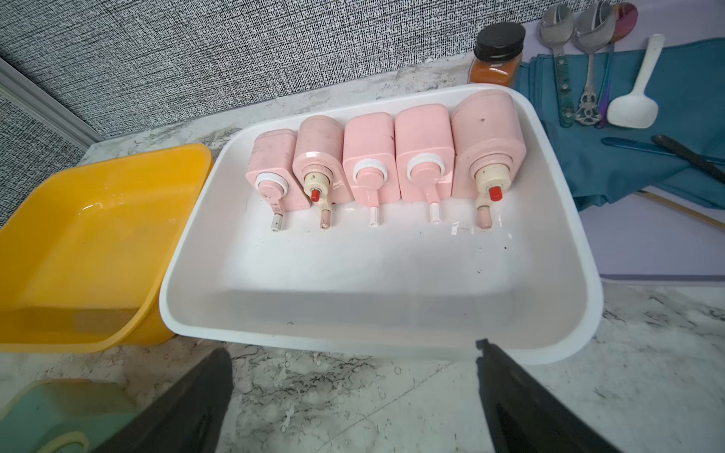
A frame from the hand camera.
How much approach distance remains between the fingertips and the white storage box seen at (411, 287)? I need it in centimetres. 13.9 cm
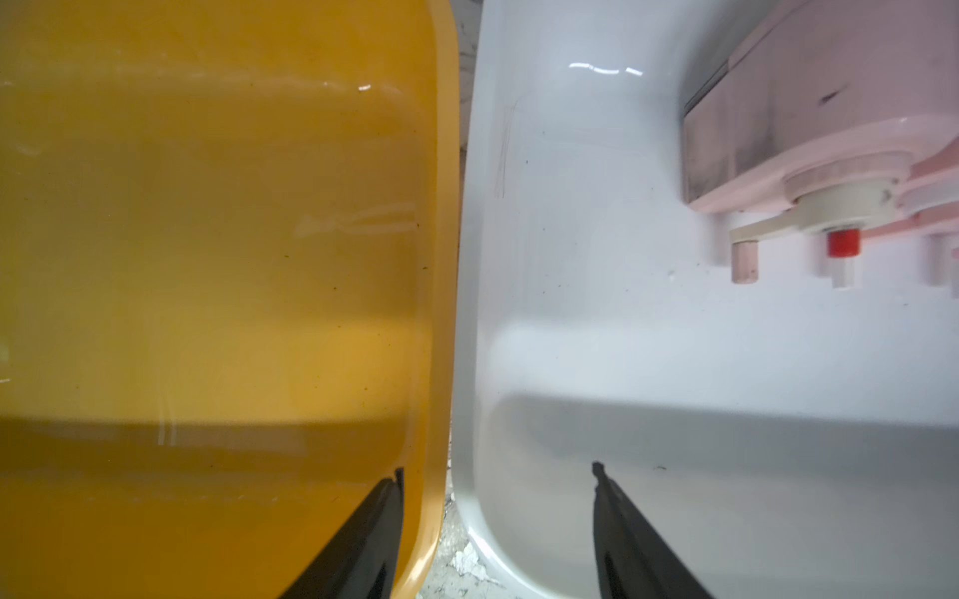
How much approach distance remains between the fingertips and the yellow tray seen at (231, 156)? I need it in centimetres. 12.6 cm
